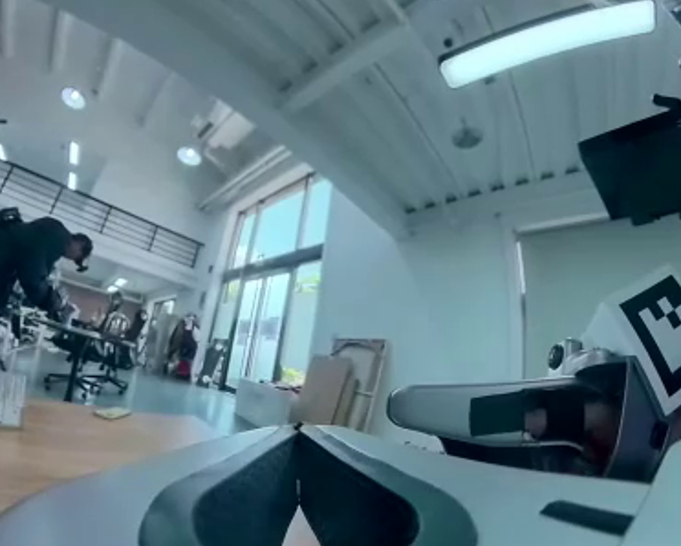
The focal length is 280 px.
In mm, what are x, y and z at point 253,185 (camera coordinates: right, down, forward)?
(-1894, -1974, 5860)

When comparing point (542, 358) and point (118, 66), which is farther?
point (118, 66)

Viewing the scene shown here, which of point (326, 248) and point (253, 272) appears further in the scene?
point (253, 272)

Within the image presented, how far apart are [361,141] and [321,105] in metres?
0.50

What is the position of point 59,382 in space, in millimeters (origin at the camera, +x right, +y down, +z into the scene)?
(-3063, 1206, 1988)

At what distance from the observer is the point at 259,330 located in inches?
185.15

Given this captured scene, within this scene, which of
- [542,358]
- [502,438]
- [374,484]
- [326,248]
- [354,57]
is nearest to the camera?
[374,484]

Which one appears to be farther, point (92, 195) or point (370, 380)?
point (92, 195)

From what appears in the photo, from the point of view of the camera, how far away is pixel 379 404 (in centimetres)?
264.7

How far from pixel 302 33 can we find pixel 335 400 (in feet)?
10.30

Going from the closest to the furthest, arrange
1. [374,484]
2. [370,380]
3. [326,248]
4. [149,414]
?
[374,484]
[149,414]
[370,380]
[326,248]

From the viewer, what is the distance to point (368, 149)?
2.38 metres

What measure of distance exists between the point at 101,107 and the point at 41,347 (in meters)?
5.14

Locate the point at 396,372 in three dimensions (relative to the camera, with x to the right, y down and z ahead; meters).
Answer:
(0.585, 1.006, 2.745)

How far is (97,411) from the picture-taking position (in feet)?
2.32

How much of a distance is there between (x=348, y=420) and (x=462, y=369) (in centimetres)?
121.2

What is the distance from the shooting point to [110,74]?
11.348 feet

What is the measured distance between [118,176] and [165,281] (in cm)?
265.9

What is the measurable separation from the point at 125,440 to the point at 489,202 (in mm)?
3264

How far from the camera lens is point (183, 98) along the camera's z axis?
421.8 cm

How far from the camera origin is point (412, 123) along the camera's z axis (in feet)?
6.56

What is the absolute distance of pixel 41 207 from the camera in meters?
3.67

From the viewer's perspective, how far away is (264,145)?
5.40m
